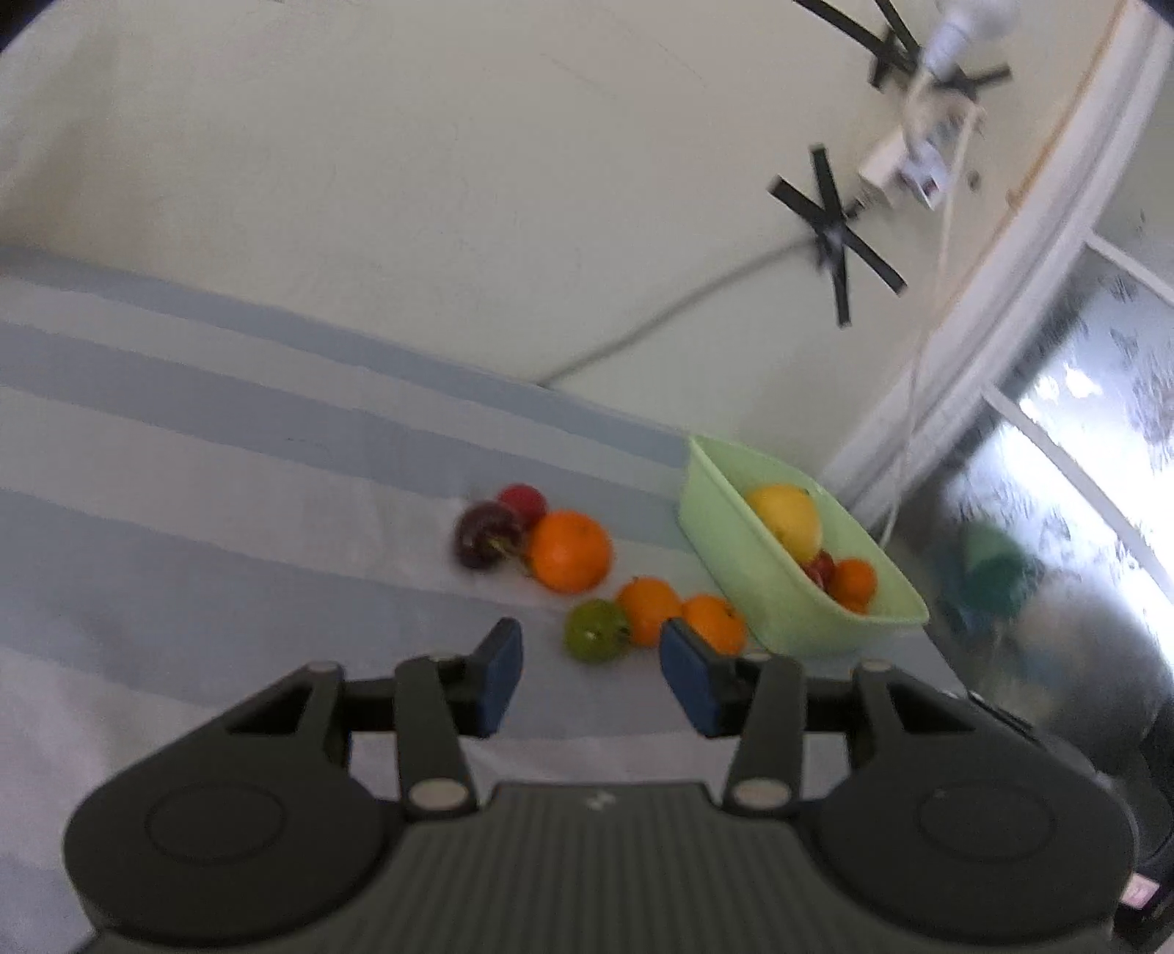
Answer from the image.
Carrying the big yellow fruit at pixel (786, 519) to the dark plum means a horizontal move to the left in the frame.
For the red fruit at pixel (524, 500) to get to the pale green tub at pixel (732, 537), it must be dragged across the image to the right.
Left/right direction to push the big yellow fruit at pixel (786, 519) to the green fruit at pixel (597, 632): left.
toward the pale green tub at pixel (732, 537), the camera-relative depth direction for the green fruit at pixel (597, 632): farther
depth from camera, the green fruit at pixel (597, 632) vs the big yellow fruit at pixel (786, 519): closer
